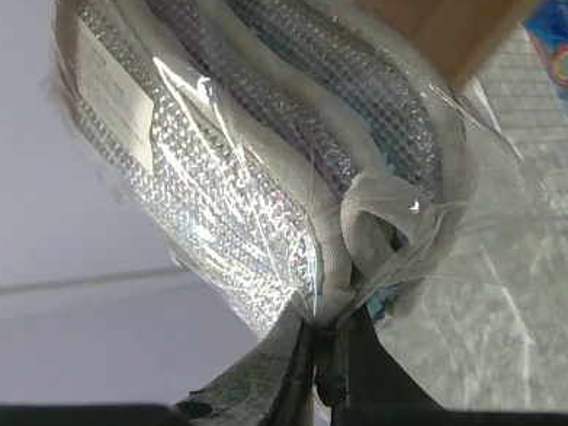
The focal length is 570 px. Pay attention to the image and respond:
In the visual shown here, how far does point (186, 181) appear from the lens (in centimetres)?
15.0

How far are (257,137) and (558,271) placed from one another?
395 mm

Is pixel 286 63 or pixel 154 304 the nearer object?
pixel 286 63

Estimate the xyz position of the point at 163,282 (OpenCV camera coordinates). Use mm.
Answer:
(-193, 113, 948)

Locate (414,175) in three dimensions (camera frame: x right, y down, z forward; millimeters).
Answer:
(30, -9, 128)

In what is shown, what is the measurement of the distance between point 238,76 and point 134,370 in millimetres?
831

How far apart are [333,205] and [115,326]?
0.85 m

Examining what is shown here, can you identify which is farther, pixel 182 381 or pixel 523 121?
pixel 182 381

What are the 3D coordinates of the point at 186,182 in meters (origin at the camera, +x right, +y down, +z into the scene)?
(-0.025, -0.008, 0.151)

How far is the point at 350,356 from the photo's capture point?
0.10 meters

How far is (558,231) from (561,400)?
0.15 metres

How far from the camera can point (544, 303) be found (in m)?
0.46

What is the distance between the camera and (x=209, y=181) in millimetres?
145

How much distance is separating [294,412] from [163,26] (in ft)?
0.34

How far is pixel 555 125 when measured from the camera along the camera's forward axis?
431mm

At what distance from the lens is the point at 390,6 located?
0.568ft

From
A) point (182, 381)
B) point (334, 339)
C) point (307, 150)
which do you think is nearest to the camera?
point (334, 339)

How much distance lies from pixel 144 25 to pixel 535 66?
0.39 meters

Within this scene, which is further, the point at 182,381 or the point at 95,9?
the point at 182,381

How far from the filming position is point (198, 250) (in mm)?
162

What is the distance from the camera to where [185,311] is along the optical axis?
0.95 metres

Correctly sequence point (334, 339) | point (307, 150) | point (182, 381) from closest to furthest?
point (334, 339) → point (307, 150) → point (182, 381)

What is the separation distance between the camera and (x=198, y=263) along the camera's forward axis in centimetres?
16.6
